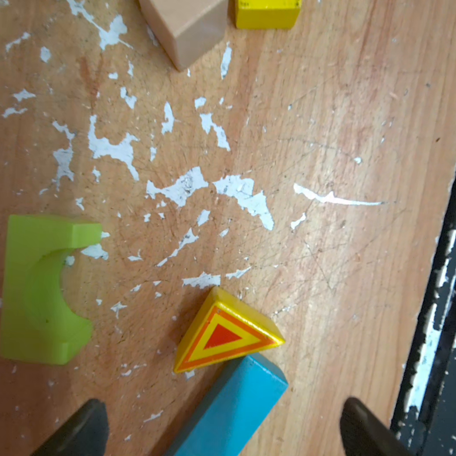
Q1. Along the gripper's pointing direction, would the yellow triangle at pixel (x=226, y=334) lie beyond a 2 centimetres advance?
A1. Yes.

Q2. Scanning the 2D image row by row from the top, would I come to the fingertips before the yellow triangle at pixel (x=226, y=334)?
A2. No.

